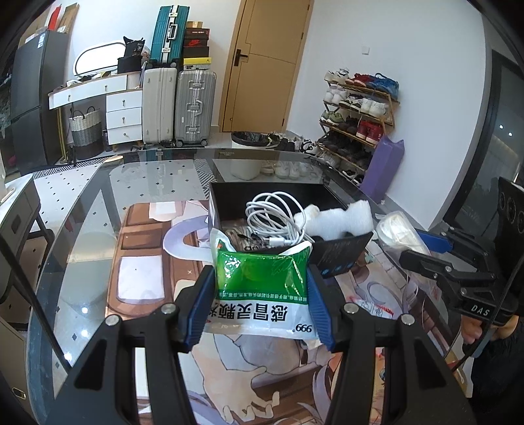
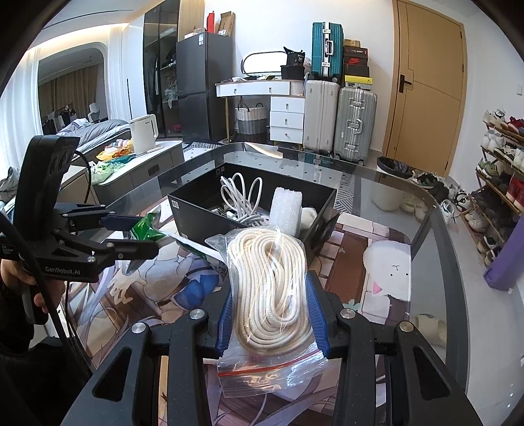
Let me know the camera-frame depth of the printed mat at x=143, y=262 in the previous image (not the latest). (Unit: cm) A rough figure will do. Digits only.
21
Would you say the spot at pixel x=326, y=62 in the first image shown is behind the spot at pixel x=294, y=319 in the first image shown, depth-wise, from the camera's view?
Yes.
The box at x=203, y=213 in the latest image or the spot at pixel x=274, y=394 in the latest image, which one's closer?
spot at pixel x=274, y=394 in the latest image
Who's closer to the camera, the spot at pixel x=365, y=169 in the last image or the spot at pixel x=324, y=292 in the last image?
spot at pixel x=324, y=292 in the last image
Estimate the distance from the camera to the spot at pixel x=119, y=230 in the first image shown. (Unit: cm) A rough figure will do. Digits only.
24
